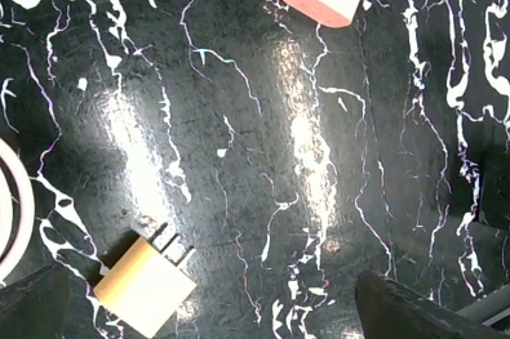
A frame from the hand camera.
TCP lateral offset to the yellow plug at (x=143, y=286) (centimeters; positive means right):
-4.1
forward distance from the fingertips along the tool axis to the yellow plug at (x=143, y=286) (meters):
0.071
